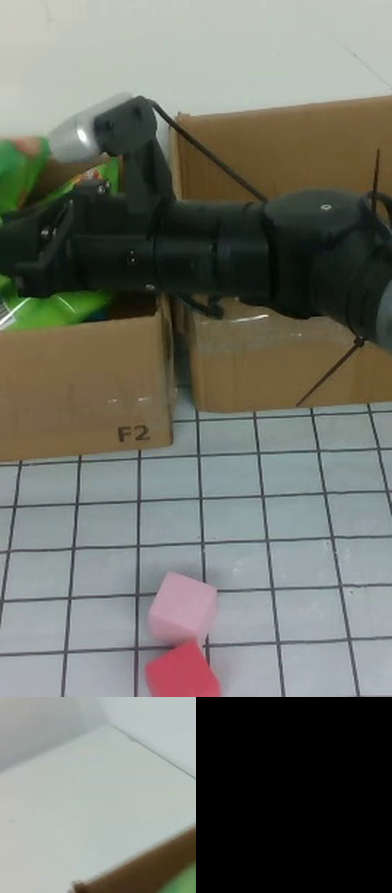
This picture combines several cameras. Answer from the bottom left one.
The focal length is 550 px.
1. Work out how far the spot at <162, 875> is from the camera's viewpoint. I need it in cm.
30.6 centimetres
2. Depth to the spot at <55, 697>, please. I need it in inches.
44.5 inches
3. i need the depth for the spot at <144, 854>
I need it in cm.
30.0 centimetres
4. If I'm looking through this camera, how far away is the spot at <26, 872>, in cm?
70.4 centimetres
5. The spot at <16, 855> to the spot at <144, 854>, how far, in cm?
48.5 centimetres
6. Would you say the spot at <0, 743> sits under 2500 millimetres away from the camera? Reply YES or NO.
YES
